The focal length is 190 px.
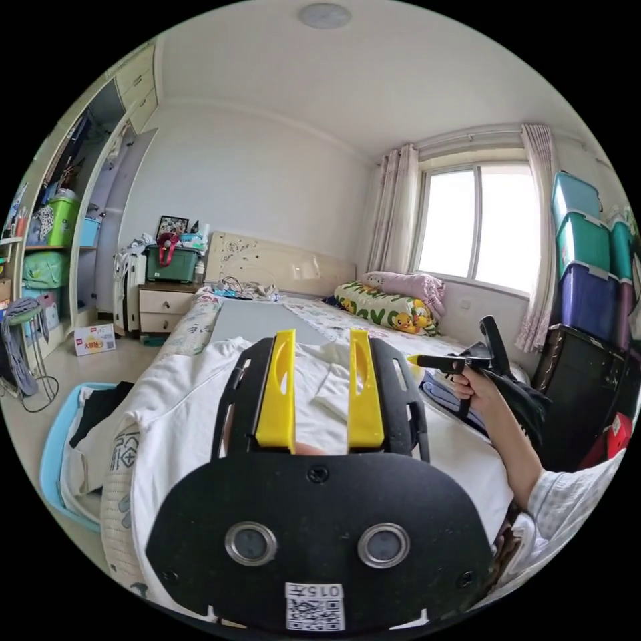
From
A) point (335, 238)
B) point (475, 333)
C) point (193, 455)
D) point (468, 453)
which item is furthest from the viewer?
point (335, 238)

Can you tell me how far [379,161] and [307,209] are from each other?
2.380 meters

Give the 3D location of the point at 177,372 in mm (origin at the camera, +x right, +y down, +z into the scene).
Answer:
(-490, 158, 515)

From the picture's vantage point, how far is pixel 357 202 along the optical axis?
372.9 cm

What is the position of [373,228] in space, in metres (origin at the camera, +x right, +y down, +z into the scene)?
(1.076, -2.039, 3.533)

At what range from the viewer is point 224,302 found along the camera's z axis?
1.869 metres

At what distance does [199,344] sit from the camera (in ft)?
2.628

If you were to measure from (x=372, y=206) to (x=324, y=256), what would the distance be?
1.654 meters

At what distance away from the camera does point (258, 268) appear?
3.107m

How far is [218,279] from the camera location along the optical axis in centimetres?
275.2

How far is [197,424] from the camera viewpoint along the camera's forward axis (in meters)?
0.335

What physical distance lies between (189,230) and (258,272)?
145.4 centimetres

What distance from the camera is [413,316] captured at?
2112mm

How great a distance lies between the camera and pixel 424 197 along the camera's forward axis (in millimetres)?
2927

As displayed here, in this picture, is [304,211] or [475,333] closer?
[475,333]

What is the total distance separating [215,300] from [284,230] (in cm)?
210.6

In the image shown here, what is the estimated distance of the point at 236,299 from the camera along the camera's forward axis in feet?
7.338

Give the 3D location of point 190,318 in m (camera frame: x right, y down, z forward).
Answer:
(-0.955, -0.060, 1.166)

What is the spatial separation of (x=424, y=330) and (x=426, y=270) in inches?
57.08

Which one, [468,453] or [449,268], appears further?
[449,268]

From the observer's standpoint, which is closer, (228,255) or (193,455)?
(193,455)

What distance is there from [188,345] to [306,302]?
2.292 metres

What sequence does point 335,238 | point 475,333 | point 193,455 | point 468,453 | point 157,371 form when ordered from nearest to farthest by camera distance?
point 193,455 → point 468,453 → point 157,371 → point 475,333 → point 335,238
